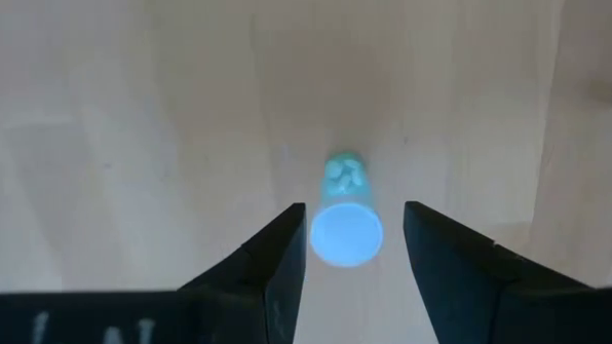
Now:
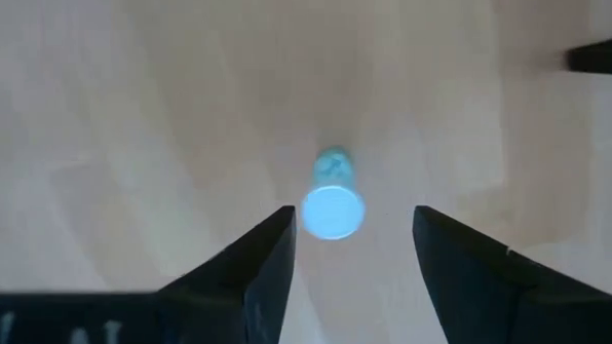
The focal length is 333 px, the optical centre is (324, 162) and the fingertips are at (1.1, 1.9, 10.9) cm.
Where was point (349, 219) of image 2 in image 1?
[364, 245]
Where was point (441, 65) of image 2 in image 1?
[487, 79]
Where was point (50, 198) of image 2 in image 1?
[5, 159]
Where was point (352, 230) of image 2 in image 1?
[365, 259]
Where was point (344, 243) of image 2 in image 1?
[352, 273]
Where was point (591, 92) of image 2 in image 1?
out of view
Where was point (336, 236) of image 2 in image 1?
[345, 264]
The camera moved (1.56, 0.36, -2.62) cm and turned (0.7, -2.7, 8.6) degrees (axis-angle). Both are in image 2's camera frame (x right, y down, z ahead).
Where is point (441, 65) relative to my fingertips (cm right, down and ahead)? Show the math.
Match in image 1: (487, 79)
Lens distortion: small
Corrected for the turn = (487, 79) rotated by (-0.7, 2.7, -8.6) degrees = (492, 56)
Shift in x = 492 - 441 = 51 px
Pixels from centre = 492 - 324 = 168 px
Depth = (focal length * move right - pixels from centre * move ahead) / shift = (333 * 1.56 - 168 * (-2.62)) / 51 = (519.48 - (-440.16)) / 51 = 959.64 / 51 = 18.8 cm
Right of the camera = (x - centre x) * depth / focal length = (441 - 324) * 18.8 / 333 = 6.6 cm
Down from the camera = (y - centre y) * depth / focal length = (65 - 162) * 18.8 / 333 = -5.5 cm
From the fingertips = (right, down, depth) - fingertips = (6.6, -5.5, 18.8) - (1.1, 1.9, 10.9) = (5.5, -7.4, 7.9) cm
Between the fingers? no
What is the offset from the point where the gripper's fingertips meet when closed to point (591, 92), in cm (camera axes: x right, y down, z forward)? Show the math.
Match in image 1: out of view, so can't triangulate
Depth by eye: about 18.5 cm
Right of the camera: about 15.1 cm
Down from the camera: about -3.9 cm
From the fingertips = (right, down, depth) - fingertips = (15.1, -3.9, 18.5) - (1.1, 1.9, 10.9) = (14.0, -5.8, 7.6) cm
Between the fingers? no
